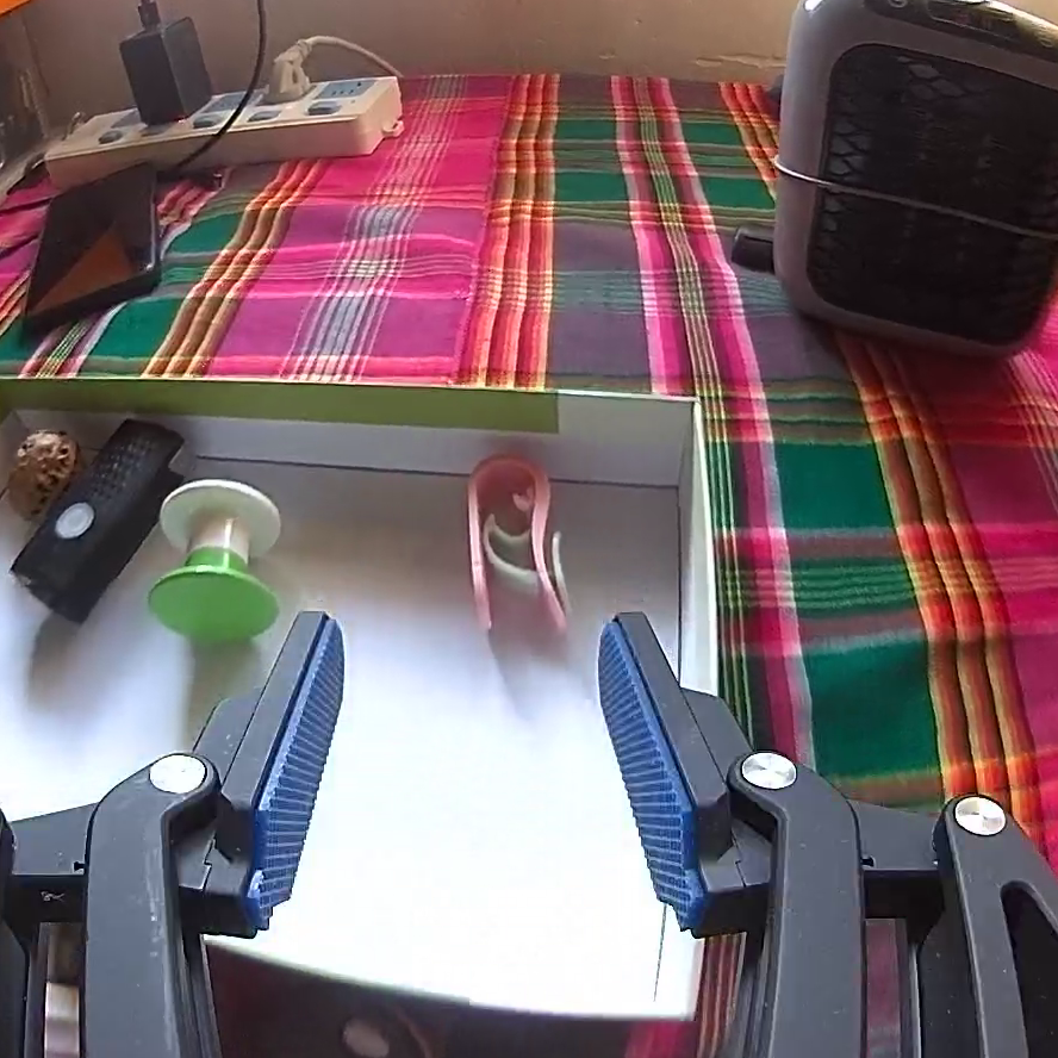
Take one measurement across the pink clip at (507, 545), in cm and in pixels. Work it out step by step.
Real span ≈ 2.3 cm
Endpoints: (469, 549), (559, 541)
Apparent span = √((559 - 469)² + (549 - 541)²) = 90 px
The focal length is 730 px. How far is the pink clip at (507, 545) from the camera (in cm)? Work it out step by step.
Distance = focal length × real span / apparent span = 730 × 2.3 / 90 = 18.7 cm
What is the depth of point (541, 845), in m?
0.145
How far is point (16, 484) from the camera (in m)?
0.208
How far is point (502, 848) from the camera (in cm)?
14.5
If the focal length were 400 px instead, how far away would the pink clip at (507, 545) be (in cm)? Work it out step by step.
Distance = focal length × real span / apparent span = 400 × 2.3 / 90 = 10.2 cm
